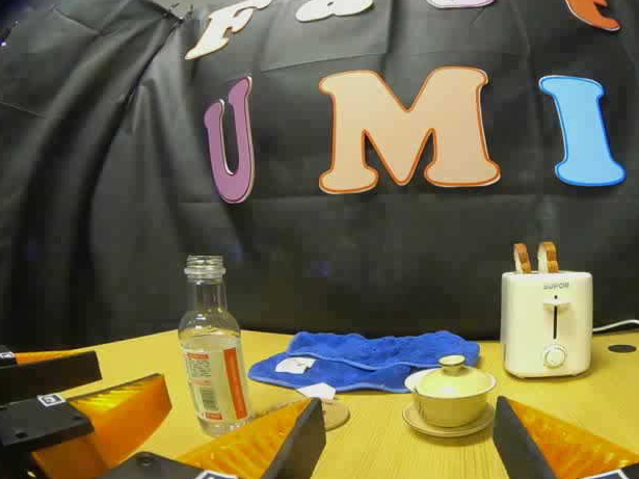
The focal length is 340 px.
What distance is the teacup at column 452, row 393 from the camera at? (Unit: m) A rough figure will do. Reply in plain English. Looking through the camera, the teacup at column 452, row 393 is about 0.25m away.
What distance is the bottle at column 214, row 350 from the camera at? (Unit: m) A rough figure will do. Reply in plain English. Looking through the camera, the bottle at column 214, row 350 is about 0.28m away.
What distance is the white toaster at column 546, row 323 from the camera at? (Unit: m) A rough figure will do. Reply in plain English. Looking through the camera, the white toaster at column 546, row 323 is about 0.35m away.
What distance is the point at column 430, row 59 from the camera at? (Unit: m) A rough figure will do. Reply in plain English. Looking through the camera, the point at column 430, row 59 is about 0.64m away.
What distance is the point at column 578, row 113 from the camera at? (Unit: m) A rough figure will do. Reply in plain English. Looking through the camera, the point at column 578, row 113 is about 0.51m away.
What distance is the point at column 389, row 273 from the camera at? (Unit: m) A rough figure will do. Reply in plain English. Looking through the camera, the point at column 389, row 273 is about 0.68m away.
